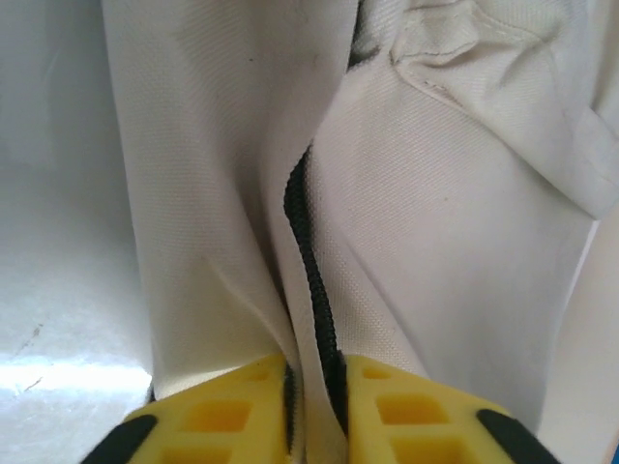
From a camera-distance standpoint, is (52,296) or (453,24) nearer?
(52,296)

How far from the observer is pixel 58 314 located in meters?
0.114

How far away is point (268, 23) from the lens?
4.46 inches

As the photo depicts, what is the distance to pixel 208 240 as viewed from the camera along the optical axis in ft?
0.349

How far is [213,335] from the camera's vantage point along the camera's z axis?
0.114 meters

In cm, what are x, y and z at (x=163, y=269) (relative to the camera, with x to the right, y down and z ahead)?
(-4.2, 1.1, 10.9)

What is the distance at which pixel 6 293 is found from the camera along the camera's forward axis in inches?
4.08

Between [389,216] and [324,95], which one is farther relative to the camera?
[389,216]

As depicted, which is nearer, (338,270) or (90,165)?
(90,165)

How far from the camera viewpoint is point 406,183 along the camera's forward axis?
0.168 meters

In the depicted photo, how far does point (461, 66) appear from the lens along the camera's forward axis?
0.161 m

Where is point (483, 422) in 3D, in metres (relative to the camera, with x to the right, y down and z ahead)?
(0.027, 0.031, 0.060)

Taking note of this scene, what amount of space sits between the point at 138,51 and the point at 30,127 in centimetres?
3.4

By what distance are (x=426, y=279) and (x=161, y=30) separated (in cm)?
15.4

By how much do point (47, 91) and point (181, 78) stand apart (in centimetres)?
3.4

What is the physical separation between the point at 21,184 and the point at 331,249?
0.098 meters

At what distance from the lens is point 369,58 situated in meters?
0.144
